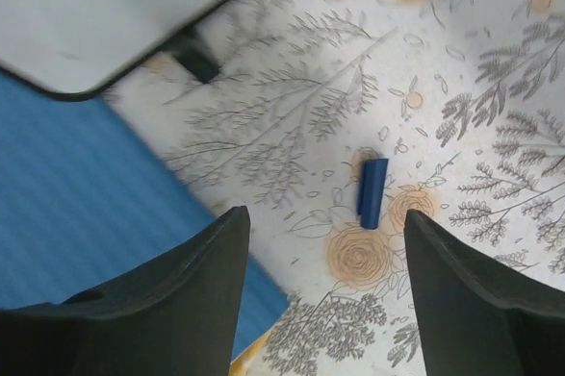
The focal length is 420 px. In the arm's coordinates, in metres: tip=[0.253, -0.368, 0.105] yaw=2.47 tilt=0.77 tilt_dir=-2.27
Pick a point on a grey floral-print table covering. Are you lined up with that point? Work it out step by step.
Grey floral-print table covering: at (512, 60)
Where the gripper would land if it went straight down: (326, 180)
Error right in the picture ≈ 0.105 m
Error up in the picture ≈ 0.070 m
Picture right, in the arm's axes = (cos(yaw), sin(yaw)) = (cos(2.47), sin(2.47)) = (-0.783, 0.622)
Picture up, in the arm's axes = (-sin(yaw), cos(yaw)) = (-0.622, -0.783)
Move = error right × picture right + error up × picture up = 0.105 × (-0.783, 0.622) + 0.070 × (-0.622, -0.783) = (-0.126, 0.010) m
Target = tip + move = (0.253, -0.368) + (-0.126, 0.010) = (0.127, -0.358) m
Length of the move = √((-0.126)² + 0.010²) = 0.126 m
Lined up (within 0.02 m)? 0.126 ≥ 0.02, so no
